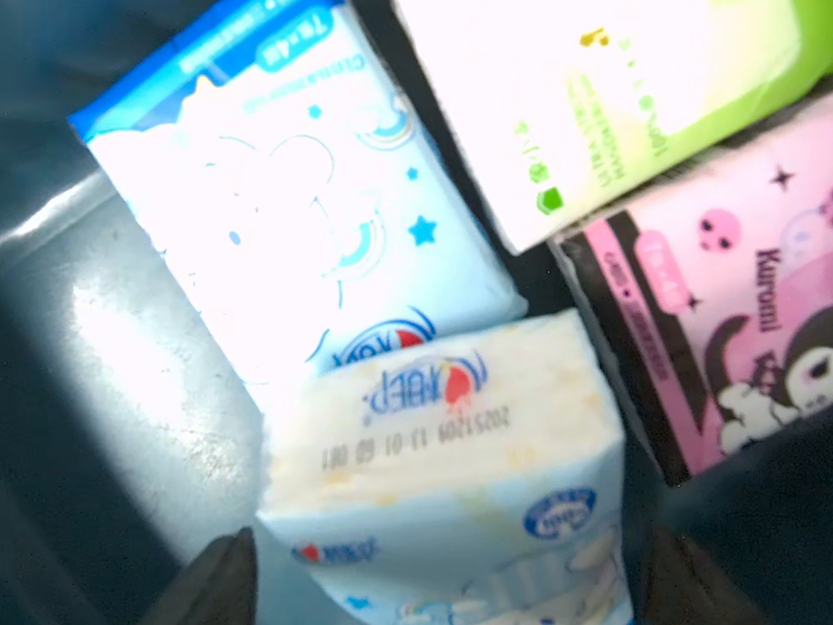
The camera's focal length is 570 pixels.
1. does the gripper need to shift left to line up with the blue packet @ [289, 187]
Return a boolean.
True
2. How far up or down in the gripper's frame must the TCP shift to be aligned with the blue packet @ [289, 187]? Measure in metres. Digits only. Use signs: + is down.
-0.050
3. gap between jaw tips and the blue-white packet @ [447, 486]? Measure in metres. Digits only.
0.023
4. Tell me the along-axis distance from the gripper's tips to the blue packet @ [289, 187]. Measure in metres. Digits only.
0.030
